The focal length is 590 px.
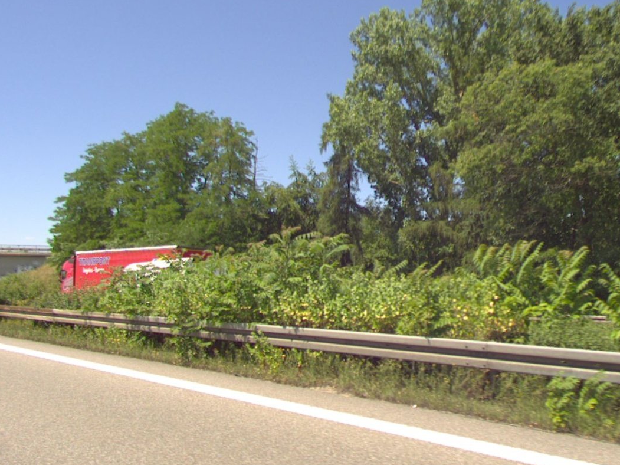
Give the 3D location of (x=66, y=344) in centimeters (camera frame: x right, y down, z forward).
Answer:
(-548, 248, 1365)

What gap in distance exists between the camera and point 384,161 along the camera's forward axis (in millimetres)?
49814

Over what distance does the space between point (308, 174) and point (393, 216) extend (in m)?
11.0

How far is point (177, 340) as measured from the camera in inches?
472

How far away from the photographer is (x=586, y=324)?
244 inches

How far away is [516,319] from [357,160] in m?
49.1

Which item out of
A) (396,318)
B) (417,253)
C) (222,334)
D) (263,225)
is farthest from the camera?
(263,225)

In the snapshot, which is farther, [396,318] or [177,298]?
[177,298]

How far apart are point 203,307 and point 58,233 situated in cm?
6659

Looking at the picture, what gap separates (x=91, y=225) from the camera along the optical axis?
226 feet

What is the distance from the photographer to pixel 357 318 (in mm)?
8381

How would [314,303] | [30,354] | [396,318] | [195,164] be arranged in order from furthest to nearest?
1. [195,164]
2. [30,354]
3. [314,303]
4. [396,318]

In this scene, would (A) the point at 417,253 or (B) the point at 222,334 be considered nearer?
(B) the point at 222,334

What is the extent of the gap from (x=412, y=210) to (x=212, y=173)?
62.8 ft

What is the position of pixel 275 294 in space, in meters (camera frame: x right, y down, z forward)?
(-0.54, 0.95, 9.30)

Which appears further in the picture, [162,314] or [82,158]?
[82,158]

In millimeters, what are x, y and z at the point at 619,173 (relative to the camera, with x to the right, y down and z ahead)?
(15408, -2866, 28378)

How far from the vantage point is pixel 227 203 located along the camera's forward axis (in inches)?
2200

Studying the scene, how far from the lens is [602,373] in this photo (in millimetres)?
5400

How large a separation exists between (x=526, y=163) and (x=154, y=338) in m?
25.5

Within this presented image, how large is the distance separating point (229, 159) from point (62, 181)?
25328 mm

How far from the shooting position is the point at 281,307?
29.1 ft

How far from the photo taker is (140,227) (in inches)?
2394
